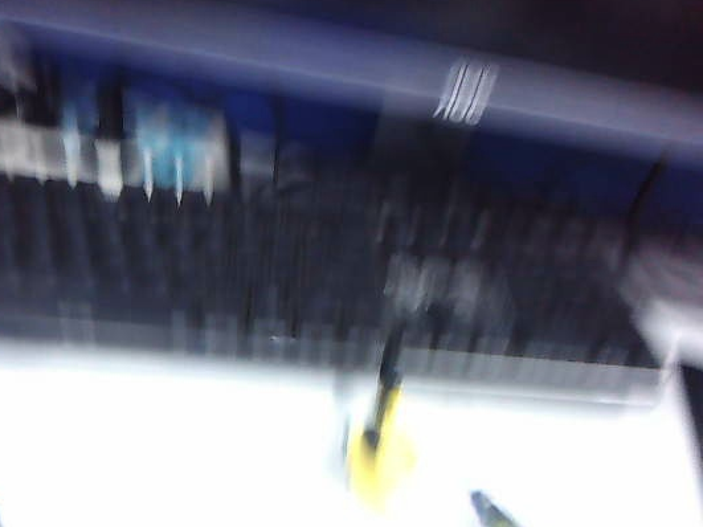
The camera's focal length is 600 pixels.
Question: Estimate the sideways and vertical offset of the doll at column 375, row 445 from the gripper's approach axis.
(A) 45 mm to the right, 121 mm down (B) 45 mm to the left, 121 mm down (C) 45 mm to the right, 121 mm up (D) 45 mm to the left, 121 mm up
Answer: A

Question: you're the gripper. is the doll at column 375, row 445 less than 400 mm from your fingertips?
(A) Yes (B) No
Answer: A

